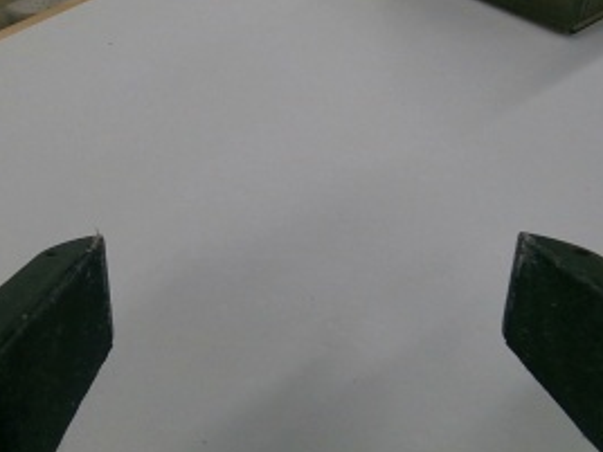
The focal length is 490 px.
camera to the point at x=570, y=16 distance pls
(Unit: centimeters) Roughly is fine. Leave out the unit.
22

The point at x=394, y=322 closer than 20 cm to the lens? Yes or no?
yes

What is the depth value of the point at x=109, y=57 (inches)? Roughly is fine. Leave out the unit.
11

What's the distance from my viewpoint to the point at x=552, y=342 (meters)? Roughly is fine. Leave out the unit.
0.09

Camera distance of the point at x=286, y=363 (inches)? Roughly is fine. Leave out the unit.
6

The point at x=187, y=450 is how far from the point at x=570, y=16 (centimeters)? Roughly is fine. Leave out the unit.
23

